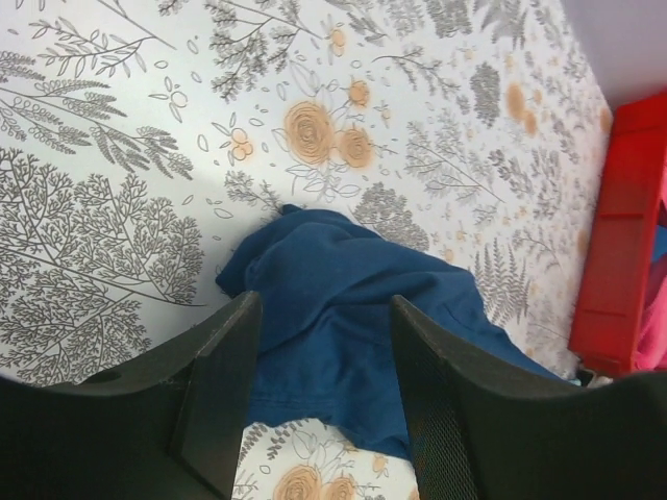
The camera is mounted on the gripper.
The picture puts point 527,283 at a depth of forty-seven centimetres.
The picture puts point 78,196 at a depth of eighteen centimetres.
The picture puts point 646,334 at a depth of fifty-four centimetres.
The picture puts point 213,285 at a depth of twenty-two centimetres.
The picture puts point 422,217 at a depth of thirty-four centimetres.
